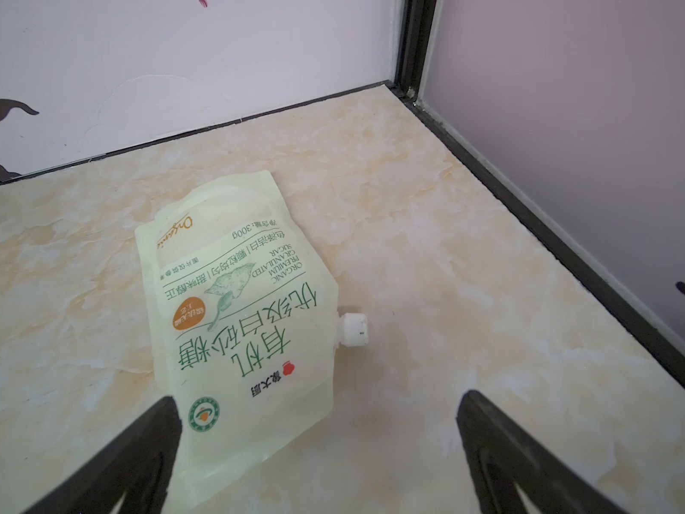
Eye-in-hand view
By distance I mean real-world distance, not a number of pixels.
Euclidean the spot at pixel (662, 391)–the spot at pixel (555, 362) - 0.056 m
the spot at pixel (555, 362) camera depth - 0.200 m
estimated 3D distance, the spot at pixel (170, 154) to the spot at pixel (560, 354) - 0.408 m
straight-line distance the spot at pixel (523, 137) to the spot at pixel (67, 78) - 0.511 m
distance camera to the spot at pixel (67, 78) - 0.300 m
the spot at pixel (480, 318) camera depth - 0.215 m
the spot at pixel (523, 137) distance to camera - 0.309 m
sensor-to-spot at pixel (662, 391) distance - 0.192 m
